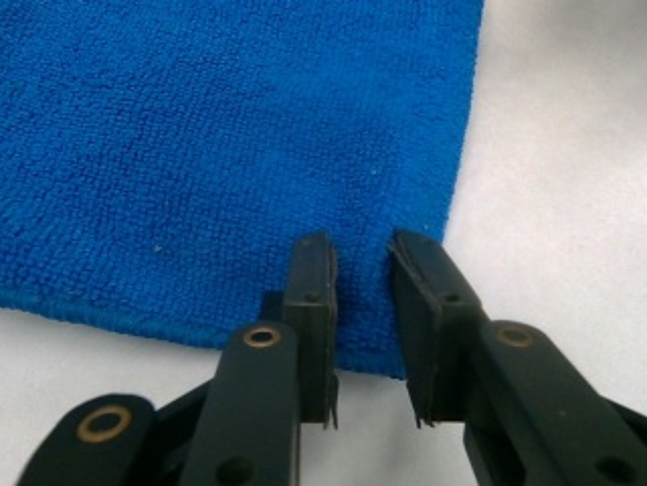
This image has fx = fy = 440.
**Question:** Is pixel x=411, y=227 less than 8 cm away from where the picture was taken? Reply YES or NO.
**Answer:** NO

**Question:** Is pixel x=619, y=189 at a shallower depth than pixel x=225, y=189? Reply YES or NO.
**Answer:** NO

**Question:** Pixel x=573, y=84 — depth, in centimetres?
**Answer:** 14.9

